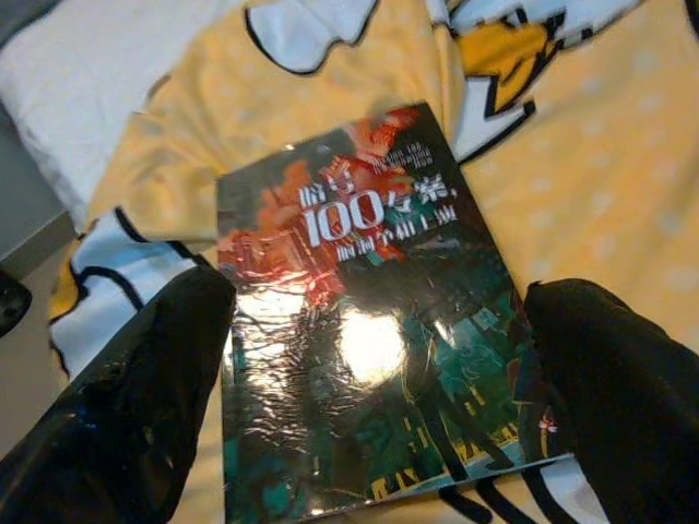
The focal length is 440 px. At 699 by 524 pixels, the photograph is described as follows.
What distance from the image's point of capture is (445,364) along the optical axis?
0.176 metres

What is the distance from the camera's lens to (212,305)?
0.093 m

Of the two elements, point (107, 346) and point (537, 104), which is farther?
point (537, 104)

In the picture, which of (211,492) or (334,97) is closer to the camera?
(211,492)

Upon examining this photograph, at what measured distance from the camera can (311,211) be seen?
0.241 metres

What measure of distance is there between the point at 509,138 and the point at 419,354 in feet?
0.417

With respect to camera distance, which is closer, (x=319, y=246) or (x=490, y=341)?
(x=490, y=341)

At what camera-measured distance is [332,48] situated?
1.028 ft

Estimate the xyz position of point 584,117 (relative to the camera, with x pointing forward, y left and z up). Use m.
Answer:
(0.218, -0.118, 0.072)

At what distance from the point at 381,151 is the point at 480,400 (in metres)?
0.142

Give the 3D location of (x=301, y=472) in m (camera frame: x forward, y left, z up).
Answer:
(0.175, 0.019, -0.084)

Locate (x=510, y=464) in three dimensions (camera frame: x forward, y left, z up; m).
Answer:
(0.150, -0.055, -0.069)

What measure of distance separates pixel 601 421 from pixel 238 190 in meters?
0.232

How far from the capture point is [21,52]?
86.1cm

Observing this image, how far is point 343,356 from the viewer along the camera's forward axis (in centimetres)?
19.4

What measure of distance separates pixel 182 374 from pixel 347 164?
0.189 m

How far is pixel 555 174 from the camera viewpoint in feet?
0.681

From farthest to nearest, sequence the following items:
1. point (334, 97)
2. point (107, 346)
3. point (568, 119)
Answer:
point (334, 97) > point (568, 119) > point (107, 346)

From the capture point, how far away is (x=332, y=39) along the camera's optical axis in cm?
31.7

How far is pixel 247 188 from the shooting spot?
0.266 metres

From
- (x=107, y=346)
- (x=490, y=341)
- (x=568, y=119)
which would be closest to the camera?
(x=107, y=346)

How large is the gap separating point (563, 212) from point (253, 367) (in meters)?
0.157

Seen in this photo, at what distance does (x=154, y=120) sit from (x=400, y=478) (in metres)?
0.303
